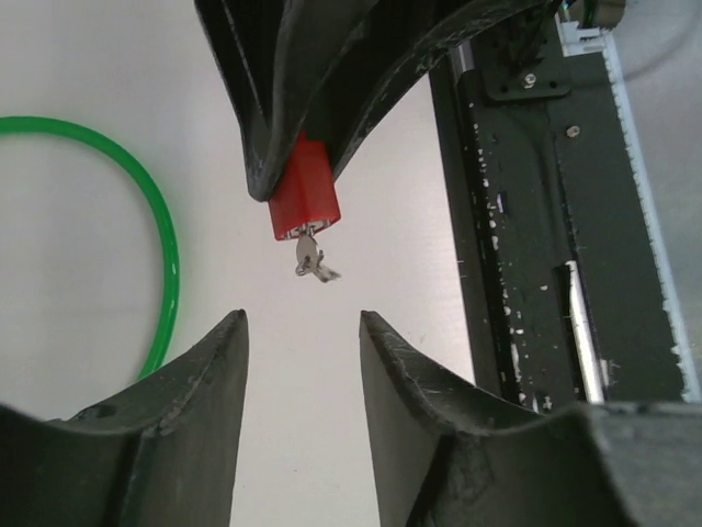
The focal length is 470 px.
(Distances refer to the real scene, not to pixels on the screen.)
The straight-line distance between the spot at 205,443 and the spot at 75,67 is 410 millimetres.
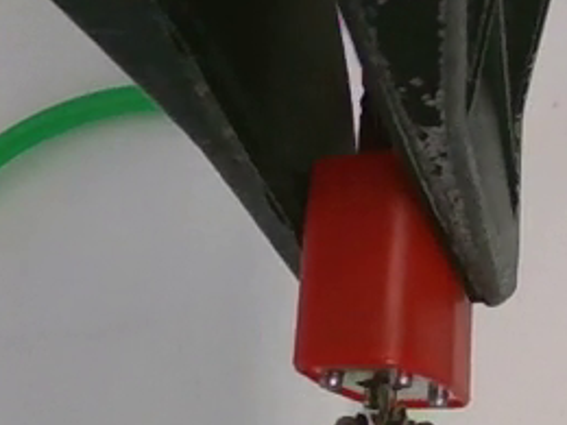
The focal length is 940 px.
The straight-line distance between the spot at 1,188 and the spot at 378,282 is 390 millimetres.
